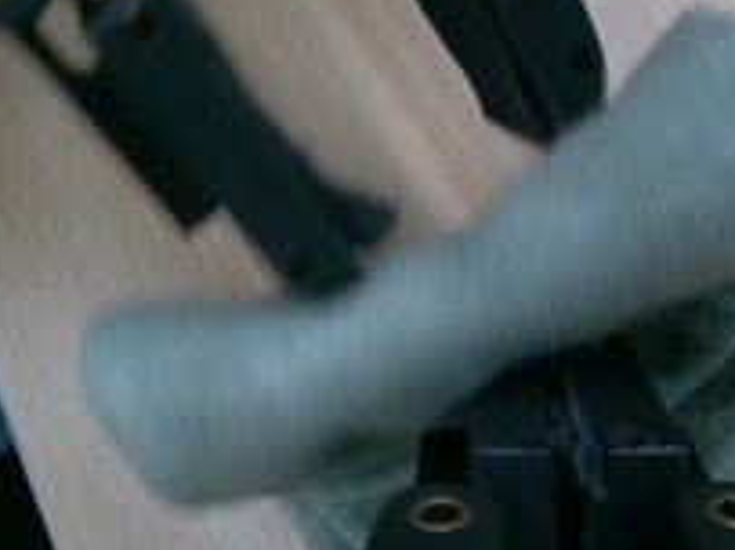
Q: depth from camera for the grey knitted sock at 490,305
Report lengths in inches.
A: It's 2.6 inches away.
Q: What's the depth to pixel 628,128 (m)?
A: Roughly 0.070 metres.
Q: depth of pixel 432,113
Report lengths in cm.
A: Roughly 14.5 centimetres from the viewpoint.
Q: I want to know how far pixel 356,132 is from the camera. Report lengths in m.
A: About 0.147 metres.
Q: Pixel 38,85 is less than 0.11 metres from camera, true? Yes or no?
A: no
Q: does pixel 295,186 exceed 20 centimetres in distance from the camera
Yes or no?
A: no
